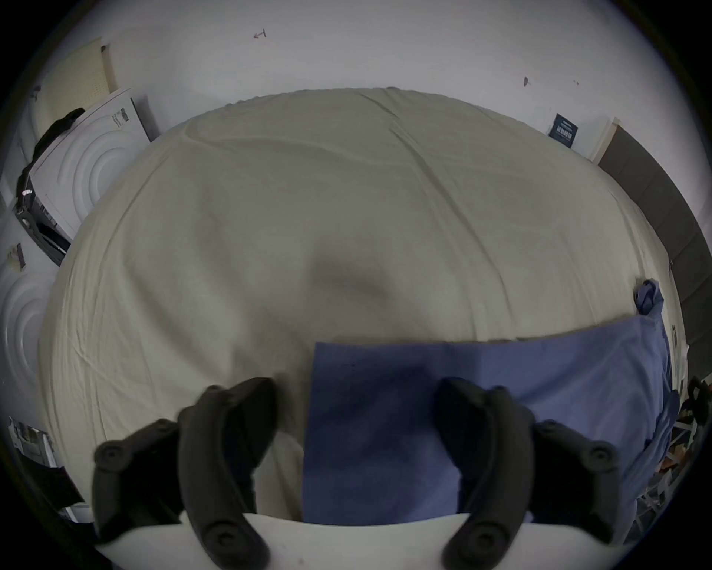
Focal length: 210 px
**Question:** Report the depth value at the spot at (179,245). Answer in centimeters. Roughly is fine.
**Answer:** 13

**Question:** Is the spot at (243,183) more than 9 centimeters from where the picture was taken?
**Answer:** Yep

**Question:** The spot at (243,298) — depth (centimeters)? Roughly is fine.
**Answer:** 11

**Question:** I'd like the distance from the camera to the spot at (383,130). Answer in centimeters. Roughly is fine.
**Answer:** 22

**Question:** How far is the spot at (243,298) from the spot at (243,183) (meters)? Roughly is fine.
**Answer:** 0.12

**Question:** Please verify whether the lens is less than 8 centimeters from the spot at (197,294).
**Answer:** Nope

